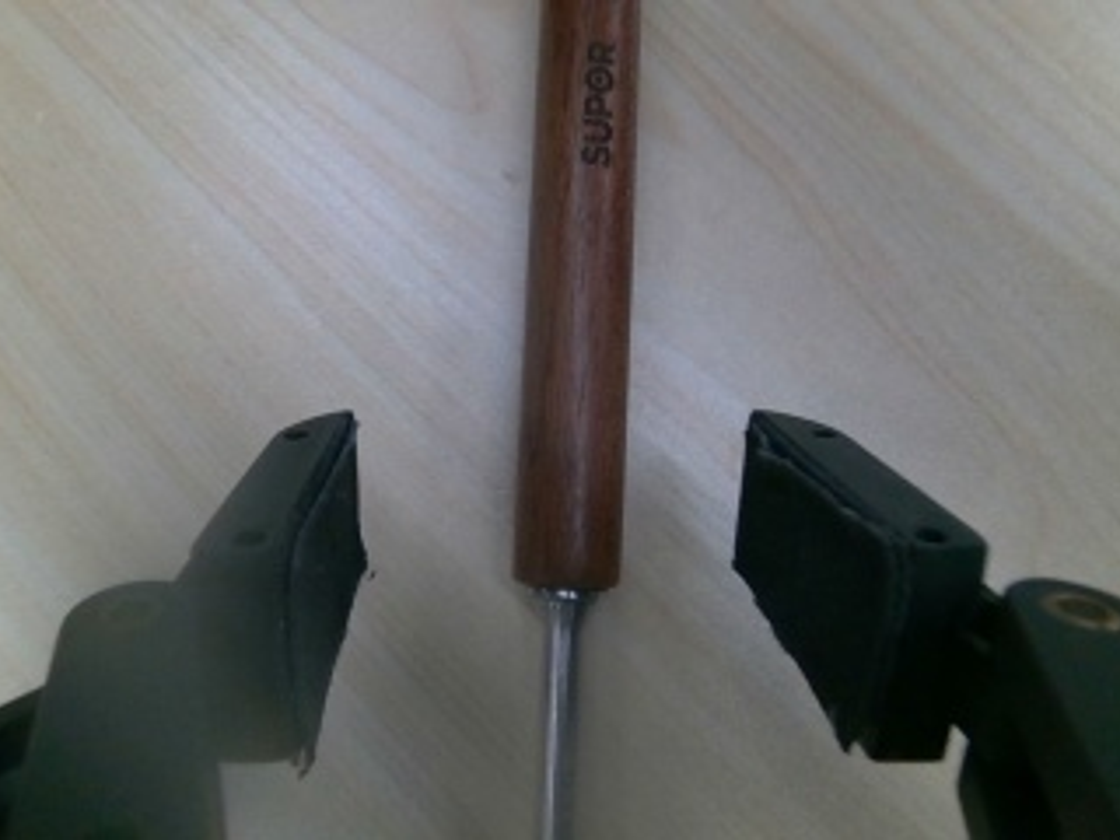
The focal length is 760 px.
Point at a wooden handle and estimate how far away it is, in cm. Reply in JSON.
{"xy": [579, 299], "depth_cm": 12.1}
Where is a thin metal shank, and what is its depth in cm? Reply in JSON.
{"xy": [554, 719], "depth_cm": 12.5}
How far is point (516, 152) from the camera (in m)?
0.140
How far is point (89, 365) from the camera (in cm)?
13.9
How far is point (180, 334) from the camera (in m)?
0.139
